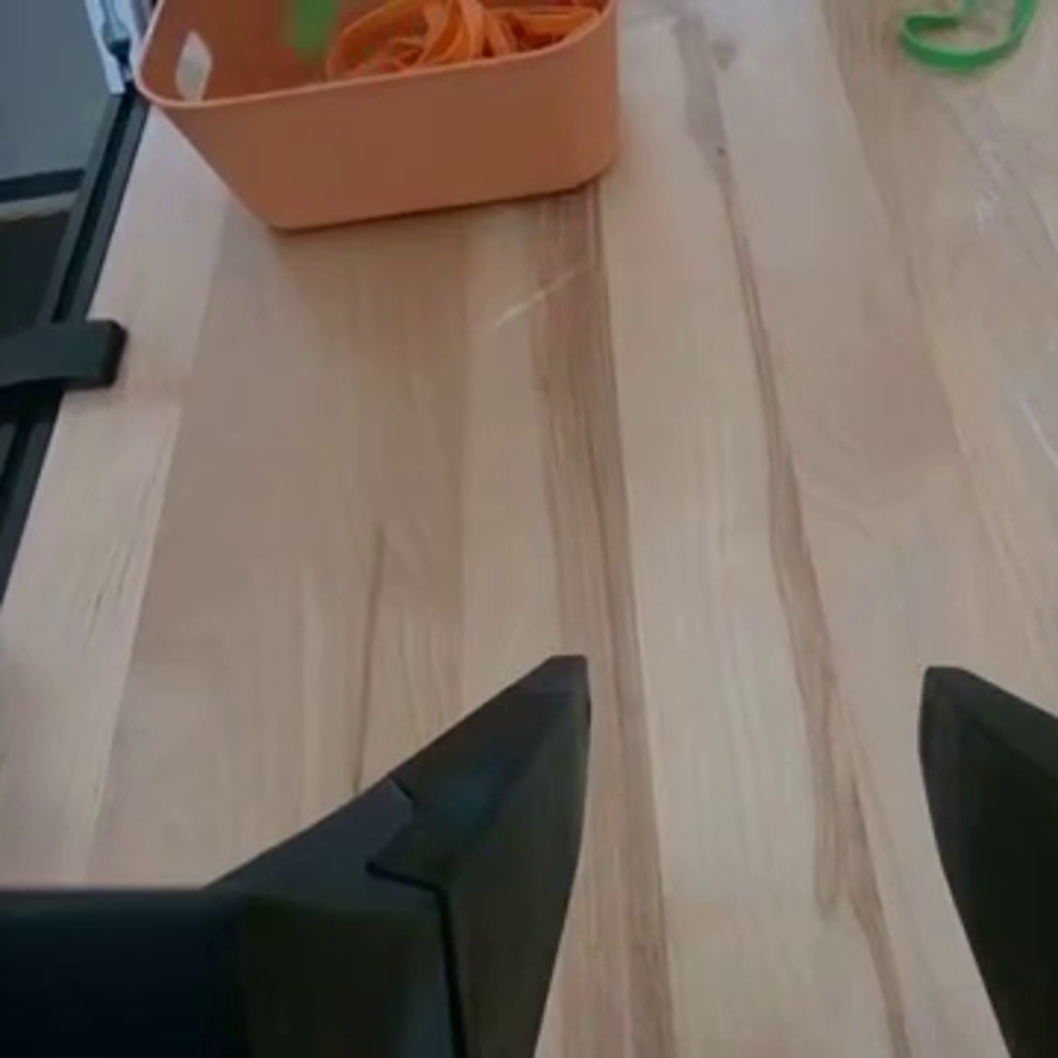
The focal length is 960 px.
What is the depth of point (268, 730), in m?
0.24
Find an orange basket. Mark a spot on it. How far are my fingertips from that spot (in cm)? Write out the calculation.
Where the fingertips would meet: pixel (765, 696), depth ≈ 10.9 cm
Orange basket: pixel (392, 113), depth ≈ 29.1 cm
Ahead = object depth - fingertip depth = 29.1 - 10.9 = 18.2 cm
Right of the fingertips ≈ -9.6 cm
Down from the fingertips ≈ -14.7 cm
Total distance = sqrt(ahead^2 + right^2 + down^2) = sqrt(18.2^2 + (-9.6)^2 + (-14.7)^2) = 25.3 cm
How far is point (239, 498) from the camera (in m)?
0.28
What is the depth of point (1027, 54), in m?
0.34
